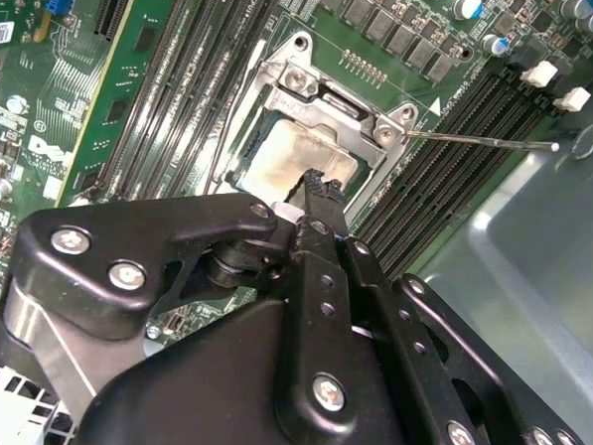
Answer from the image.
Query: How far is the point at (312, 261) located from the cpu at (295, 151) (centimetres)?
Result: 9 cm
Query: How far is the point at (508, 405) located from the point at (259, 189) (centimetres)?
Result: 13 cm
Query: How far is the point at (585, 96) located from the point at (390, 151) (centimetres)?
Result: 8 cm
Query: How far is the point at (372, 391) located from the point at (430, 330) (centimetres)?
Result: 4 cm
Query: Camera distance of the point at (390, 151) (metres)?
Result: 0.18 m
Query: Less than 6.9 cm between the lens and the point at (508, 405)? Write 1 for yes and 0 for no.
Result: 0
